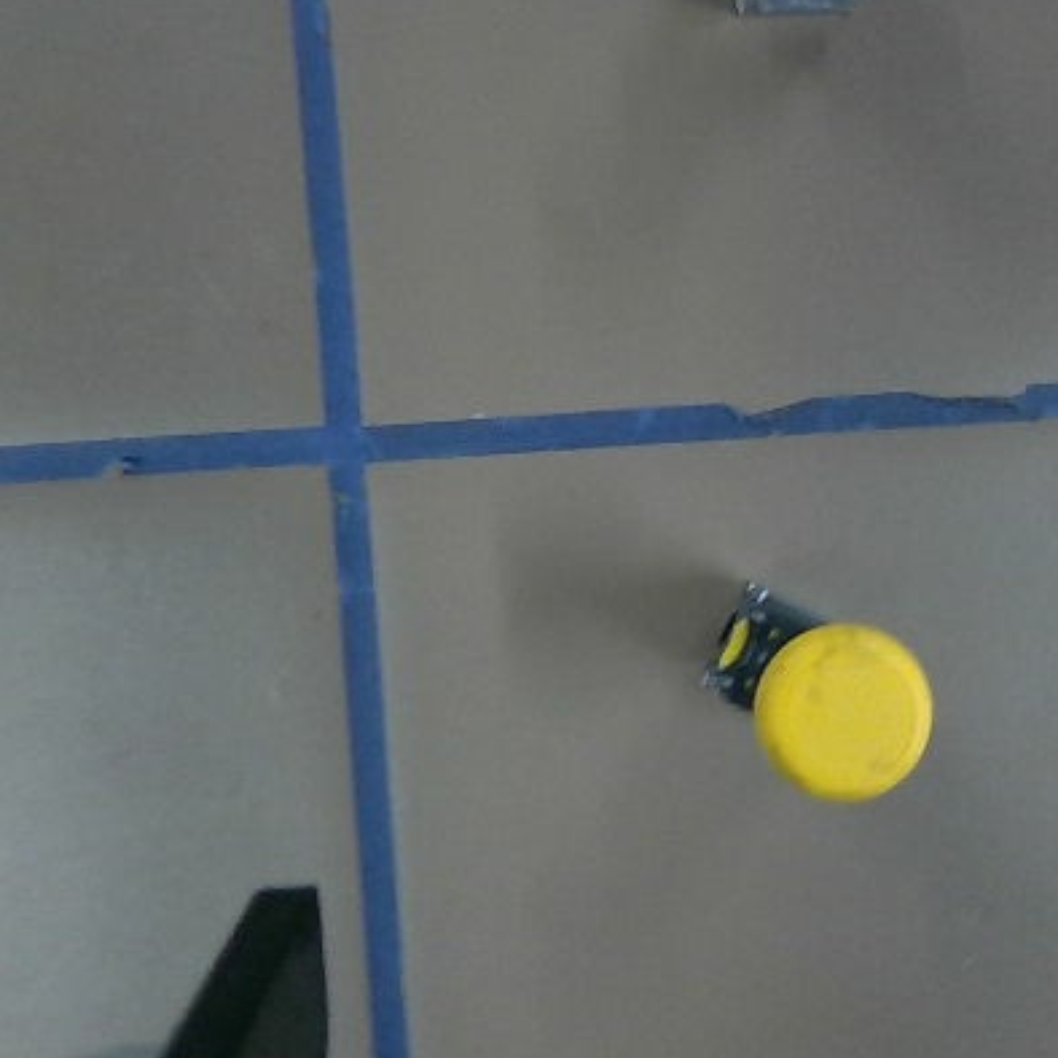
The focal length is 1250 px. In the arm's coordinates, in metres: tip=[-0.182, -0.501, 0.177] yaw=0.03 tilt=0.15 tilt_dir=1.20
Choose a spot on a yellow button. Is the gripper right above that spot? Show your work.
Yellow button: pixel (844, 694)
Where the gripper would land: (608, 692)
Gap right in the image ≈ 0.045 m
Gap up in the image ≈ 0.010 m
Image right, in the arm's axes = (cos(yaw), sin(yaw)) = (cos(0.03), sin(0.03)) = (1.000, 0.030)
Image up, in the arm's axes = (-sin(yaw), cos(yaw)) = (-0.030, 1.000)
Move = gap right × image right + gap up × image up = 0.045 × (1.000, 0.030) + 0.010 × (-0.030, 1.000) = (0.045, 0.011) m
New position = tip + move = (-0.182, -0.501) + (0.045, 0.011) = (-0.137, -0.490) m
Length of the move = √(0.045² + 0.011²) = 0.046 m
Lined up (within 0.02 m)? 0.046 ≥ 0.02, so no
